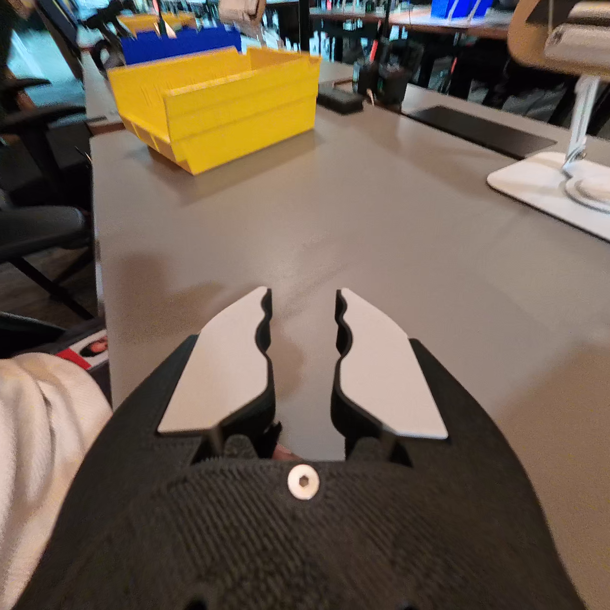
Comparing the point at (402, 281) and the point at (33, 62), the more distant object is the point at (33, 62).
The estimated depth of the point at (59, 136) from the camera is 83.5 centimetres.
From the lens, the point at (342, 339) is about 10.7 centimetres away.
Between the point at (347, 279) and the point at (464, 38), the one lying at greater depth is the point at (464, 38).
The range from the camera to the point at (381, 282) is 24.8 centimetres.
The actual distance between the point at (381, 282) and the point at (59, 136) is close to 117.9 centimetres.
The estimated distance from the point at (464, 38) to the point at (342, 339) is 235.2 centimetres.
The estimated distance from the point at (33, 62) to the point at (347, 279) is 652.6 centimetres.
